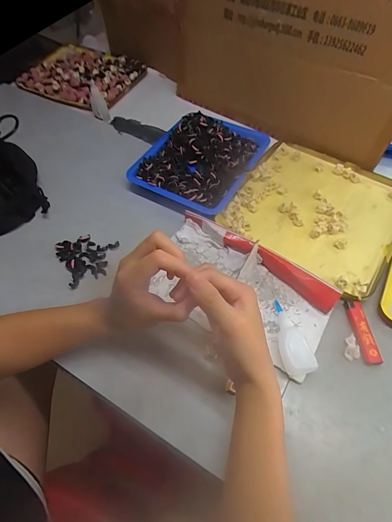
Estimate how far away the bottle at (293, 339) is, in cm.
36.7
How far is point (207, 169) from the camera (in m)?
0.521
